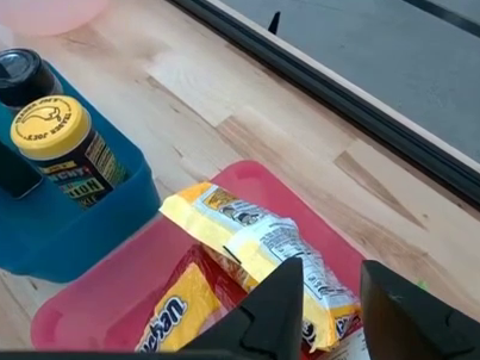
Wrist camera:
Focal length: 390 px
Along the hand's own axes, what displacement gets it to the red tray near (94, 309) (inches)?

In the gripper's own frame, the offset from the fingertips to the red tray near (94, 309) is 6.2 inches left, 4.2 inches down and 5.4 inches forward.

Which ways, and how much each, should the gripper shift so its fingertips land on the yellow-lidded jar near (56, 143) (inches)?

Roughly 6.7 inches left, 0.3 inches up and 6.1 inches forward.

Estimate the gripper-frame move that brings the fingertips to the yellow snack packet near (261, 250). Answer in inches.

In the end effector's own frame, reaching the yellow snack packet near (261, 250) takes a move of 1.2 inches left, 1.3 inches down and 3.3 inches forward.

